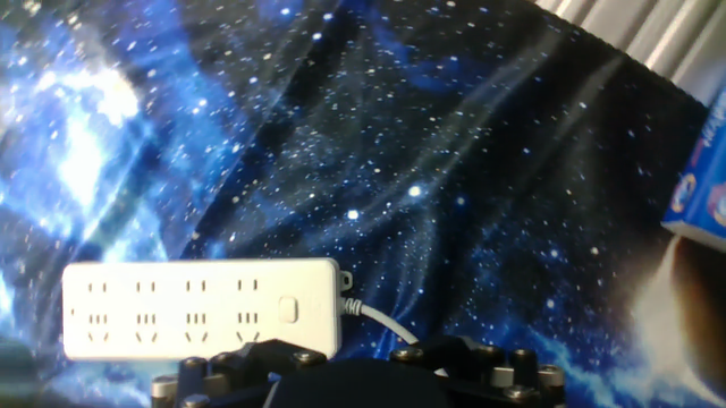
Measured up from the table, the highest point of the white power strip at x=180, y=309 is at 3 cm.
